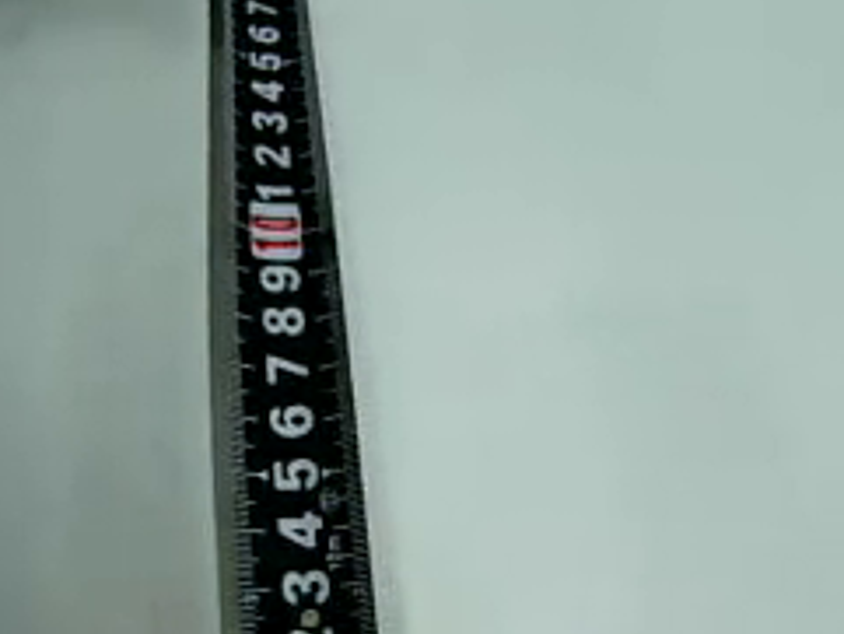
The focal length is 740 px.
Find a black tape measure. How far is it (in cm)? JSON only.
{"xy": [292, 492], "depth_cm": 11.9}
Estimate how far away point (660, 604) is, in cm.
13.3
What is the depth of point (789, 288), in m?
0.159
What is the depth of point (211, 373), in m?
0.150
